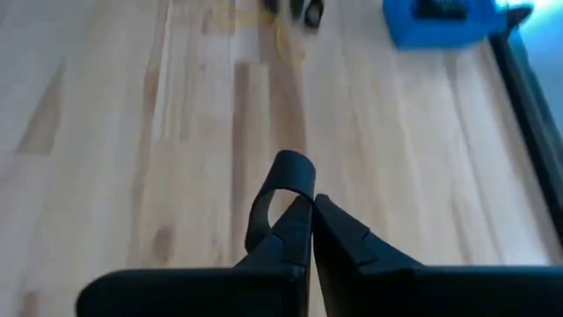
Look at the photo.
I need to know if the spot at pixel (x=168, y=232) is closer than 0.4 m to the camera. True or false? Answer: True.
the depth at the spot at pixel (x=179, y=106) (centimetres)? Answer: 33.2 cm or so.
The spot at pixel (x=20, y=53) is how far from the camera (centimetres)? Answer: The depth is 32.0 cm.
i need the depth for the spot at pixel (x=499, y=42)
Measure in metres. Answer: Close to 0.449 m.
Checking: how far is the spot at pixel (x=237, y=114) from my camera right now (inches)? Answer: Somewhere near 13.4 in.
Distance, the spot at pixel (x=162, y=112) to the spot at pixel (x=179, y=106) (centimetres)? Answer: Just about 2.0 cm.
